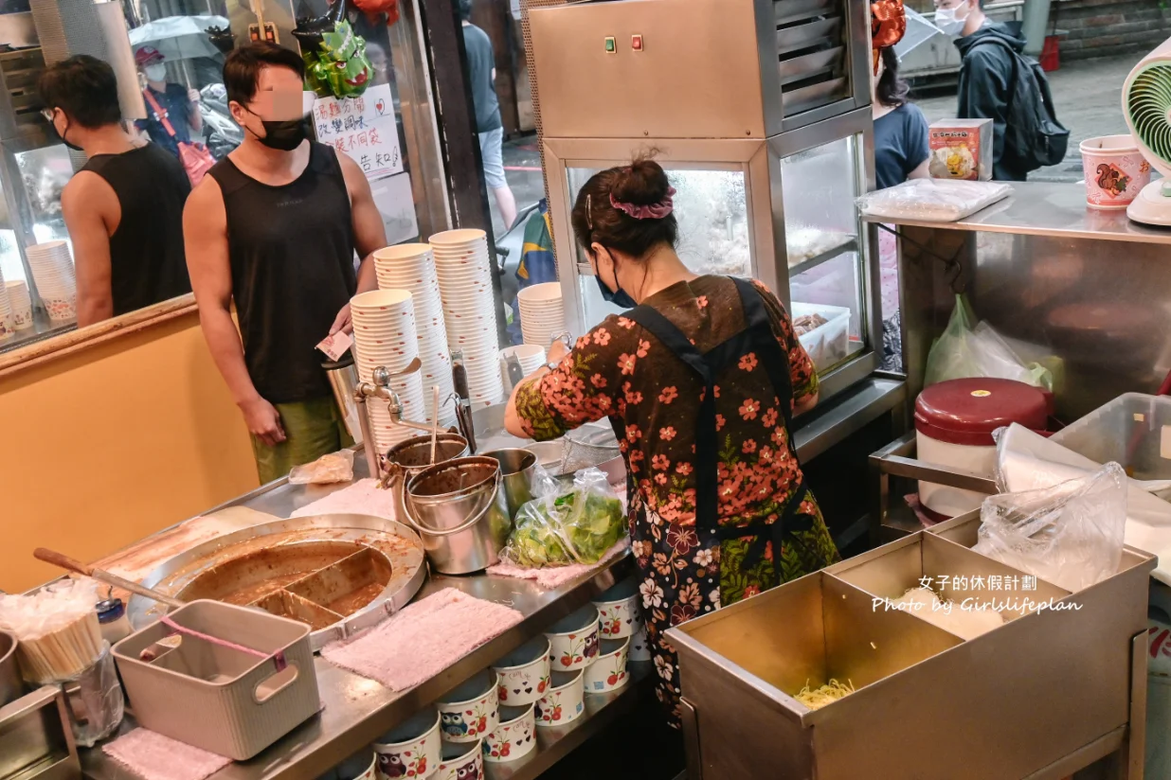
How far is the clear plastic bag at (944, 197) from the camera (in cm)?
277.9
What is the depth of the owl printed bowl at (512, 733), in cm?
203.7
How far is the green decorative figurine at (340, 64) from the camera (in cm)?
393.8
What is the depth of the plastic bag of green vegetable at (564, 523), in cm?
220.9
